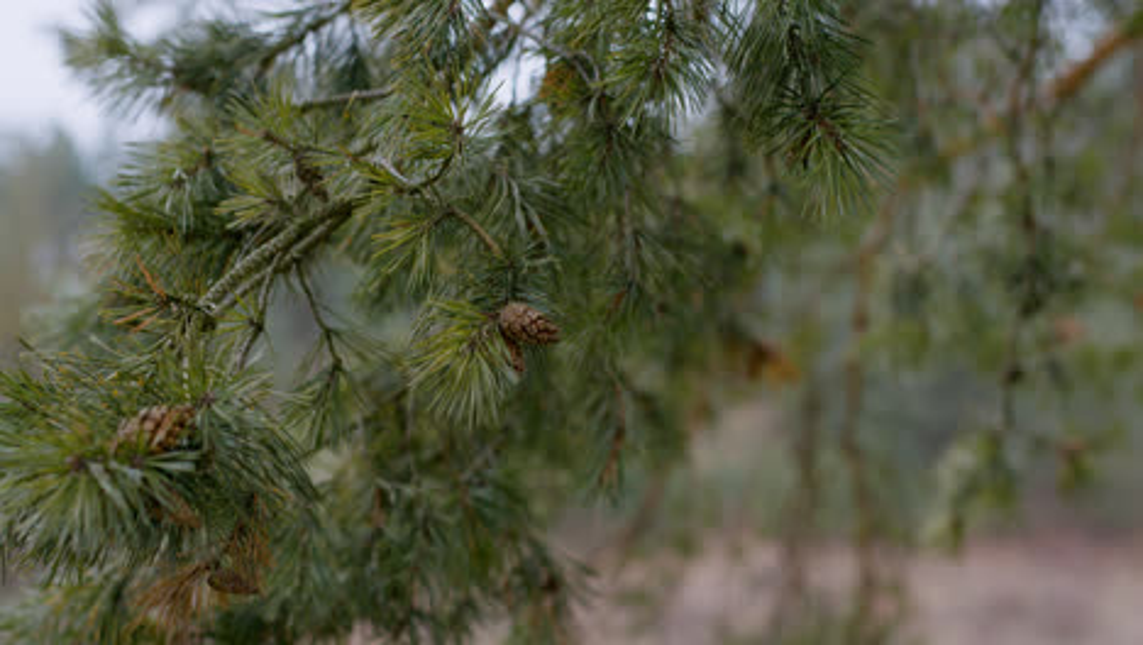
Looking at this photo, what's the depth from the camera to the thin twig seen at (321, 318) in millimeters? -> 566
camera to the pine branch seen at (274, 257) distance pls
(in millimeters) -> 523
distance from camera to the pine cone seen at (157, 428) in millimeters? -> 414
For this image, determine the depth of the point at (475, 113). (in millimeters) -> 478
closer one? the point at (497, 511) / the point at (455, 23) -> point at (455, 23)
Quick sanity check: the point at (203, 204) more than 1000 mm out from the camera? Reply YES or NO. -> NO
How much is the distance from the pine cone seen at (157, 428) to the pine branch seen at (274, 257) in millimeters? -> 140
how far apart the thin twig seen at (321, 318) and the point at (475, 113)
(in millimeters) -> 174
